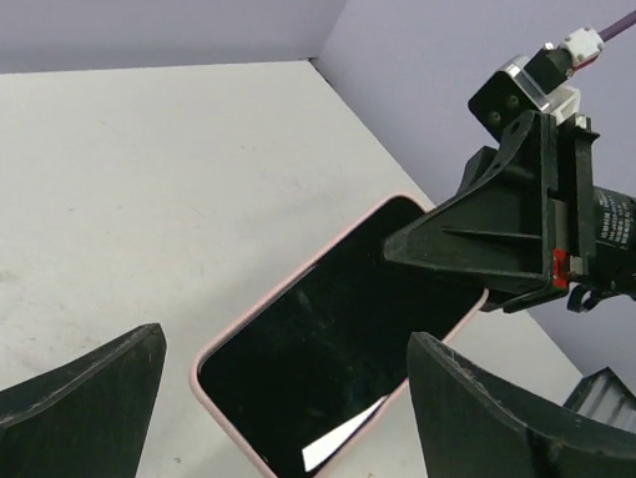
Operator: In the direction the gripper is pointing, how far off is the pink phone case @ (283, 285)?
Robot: About 6.5 cm along the axis.
